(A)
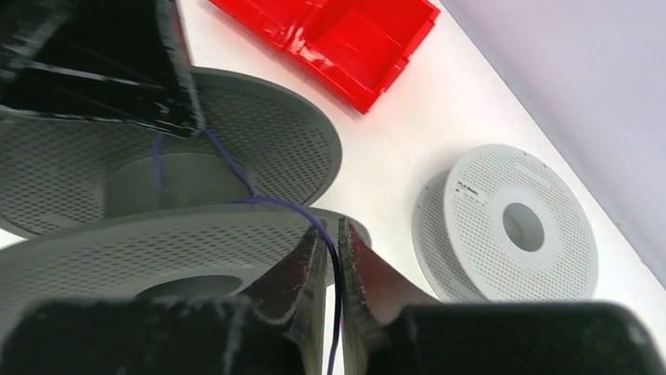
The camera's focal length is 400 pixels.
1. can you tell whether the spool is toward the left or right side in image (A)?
right
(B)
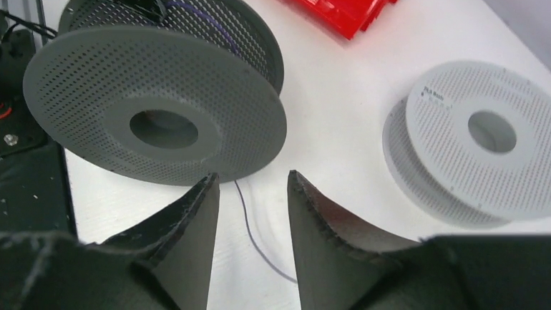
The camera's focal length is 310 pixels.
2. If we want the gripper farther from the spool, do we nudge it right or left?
right
